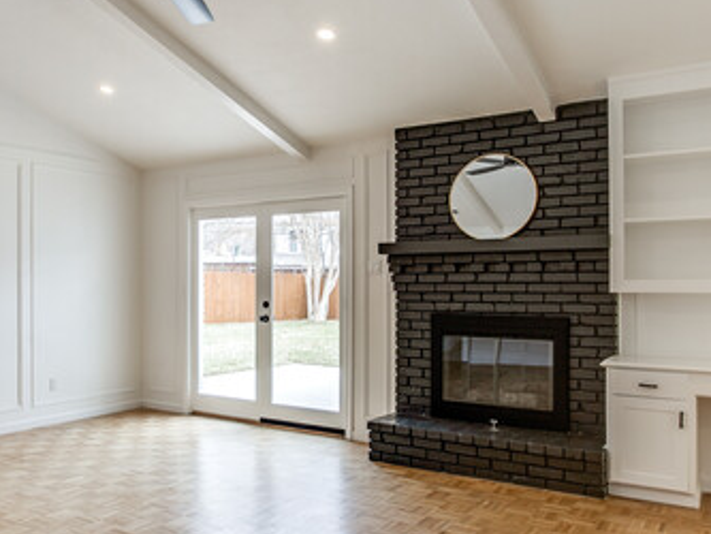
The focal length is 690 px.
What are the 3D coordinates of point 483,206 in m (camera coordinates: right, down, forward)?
(0.88, -0.42, 4.99)

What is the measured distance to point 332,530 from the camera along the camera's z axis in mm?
3508

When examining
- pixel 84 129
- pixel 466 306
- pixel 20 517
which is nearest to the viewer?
pixel 20 517

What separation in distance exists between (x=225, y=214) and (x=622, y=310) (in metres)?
3.51

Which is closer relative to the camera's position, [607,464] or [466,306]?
[607,464]

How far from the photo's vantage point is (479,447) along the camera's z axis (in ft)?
14.8

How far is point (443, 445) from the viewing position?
15.2ft

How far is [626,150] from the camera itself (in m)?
4.61

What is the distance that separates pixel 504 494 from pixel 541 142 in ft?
7.50

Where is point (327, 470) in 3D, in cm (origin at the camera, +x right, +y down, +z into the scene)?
(-20, 137, 462)

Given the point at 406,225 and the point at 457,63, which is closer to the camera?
the point at 457,63

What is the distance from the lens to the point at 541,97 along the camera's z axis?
4.42 metres

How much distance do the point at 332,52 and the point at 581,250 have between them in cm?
204

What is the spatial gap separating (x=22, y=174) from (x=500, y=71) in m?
3.96

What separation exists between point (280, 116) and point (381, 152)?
0.84 m

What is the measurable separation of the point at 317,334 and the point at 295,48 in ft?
8.08

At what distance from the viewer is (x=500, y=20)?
12.0 ft

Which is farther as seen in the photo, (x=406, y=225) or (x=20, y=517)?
(x=406, y=225)

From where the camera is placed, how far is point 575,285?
4675mm

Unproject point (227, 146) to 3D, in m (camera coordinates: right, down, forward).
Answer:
(-1.14, -1.06, 6.02)

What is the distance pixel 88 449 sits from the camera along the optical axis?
16.5 ft

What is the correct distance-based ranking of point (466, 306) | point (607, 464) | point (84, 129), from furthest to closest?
point (84, 129) > point (466, 306) > point (607, 464)

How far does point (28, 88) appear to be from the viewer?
543 centimetres
